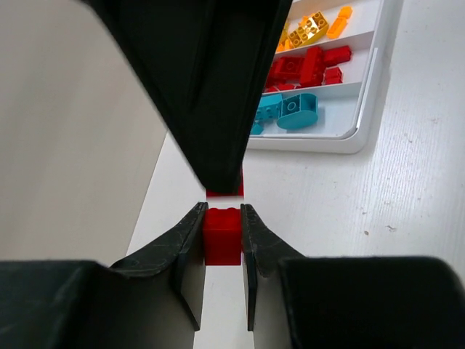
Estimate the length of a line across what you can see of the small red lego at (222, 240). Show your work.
Actual span ~ 2.3 cm
Edge pixels: (222, 209), (222, 265)
Span in the image = 265 - 209 = 56 px
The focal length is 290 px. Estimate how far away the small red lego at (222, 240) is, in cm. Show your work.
Distance from the camera = focal length * actual span / span in the image = 290 * 2.3 / 56 = 11.9 cm
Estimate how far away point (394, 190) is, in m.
0.339
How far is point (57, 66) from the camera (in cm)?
49.3
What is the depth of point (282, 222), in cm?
41.7
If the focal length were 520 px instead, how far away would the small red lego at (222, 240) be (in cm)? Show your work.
Distance from the camera = focal length * actual span / span in the image = 520 * 2.3 / 56 = 21.4 cm
